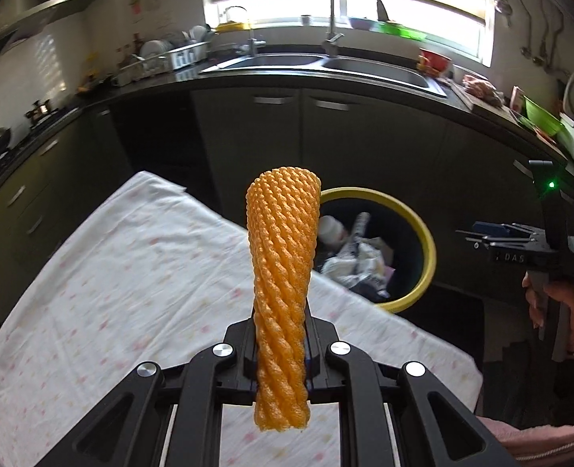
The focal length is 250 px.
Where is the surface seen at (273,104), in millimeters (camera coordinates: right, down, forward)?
(-37, -380, 652)

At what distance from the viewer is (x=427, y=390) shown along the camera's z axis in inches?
2.00

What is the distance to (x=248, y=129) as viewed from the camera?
0.751 m

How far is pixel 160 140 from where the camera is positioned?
0.932 metres

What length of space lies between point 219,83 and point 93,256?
628mm

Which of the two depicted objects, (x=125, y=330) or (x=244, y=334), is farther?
(x=125, y=330)

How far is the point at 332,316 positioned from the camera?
0.225 m

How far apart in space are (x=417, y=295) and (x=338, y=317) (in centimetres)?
13.1

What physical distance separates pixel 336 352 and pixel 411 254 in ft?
1.181

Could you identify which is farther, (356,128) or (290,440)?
(356,128)

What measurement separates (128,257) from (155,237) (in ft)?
0.155

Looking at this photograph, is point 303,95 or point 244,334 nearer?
point 244,334

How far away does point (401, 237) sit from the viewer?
1.309 ft

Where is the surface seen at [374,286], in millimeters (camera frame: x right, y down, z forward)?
(127, 76, 332)

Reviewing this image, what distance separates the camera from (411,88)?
20.05 inches

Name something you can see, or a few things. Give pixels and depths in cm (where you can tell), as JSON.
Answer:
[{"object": "yellow-rimmed dark bin", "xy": [428, 240], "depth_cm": 33.6}, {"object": "dish rack", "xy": [171, 54], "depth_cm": 82.0}, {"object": "double sink", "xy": [318, 65], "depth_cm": 66.0}, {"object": "orange foam net sleeve", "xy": [282, 260]}, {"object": "white-clothed table", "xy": [119, 279], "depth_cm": 25.4}]

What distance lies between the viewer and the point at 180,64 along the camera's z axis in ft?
2.939

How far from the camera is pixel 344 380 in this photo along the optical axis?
6.4 centimetres
